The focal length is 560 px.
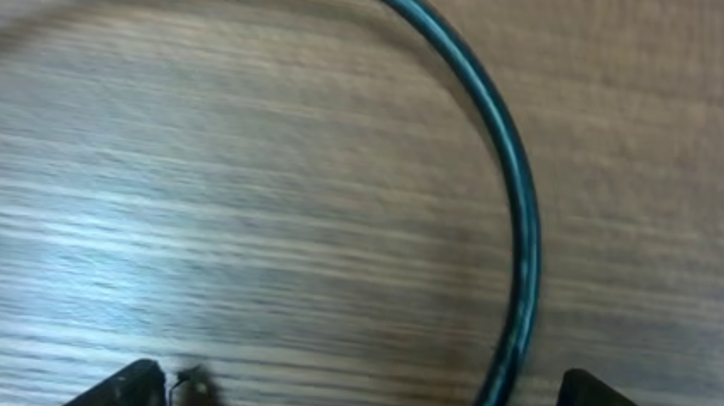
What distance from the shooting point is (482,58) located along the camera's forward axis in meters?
0.133

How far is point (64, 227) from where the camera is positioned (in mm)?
114

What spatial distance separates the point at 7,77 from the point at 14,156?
0.061ft

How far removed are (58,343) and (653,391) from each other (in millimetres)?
122

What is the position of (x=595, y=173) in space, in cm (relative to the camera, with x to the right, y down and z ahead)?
(5.4, -0.7, 12.7)

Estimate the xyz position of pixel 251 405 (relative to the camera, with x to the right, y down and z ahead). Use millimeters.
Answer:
(-22, 40, 109)

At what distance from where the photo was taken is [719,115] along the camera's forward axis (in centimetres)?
13.4

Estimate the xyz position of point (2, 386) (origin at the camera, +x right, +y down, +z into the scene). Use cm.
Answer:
(-6.9, 3.5, 10.6)

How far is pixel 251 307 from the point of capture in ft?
0.372

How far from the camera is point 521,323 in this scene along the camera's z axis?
0.116 meters

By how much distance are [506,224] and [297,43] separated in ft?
0.208

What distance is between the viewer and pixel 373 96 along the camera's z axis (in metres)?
0.128

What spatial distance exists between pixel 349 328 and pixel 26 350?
63mm

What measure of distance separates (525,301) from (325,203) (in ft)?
0.156

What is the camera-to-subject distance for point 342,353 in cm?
11.3

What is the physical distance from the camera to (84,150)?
119 mm

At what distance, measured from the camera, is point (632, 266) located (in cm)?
12.2

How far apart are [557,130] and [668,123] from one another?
0.094ft
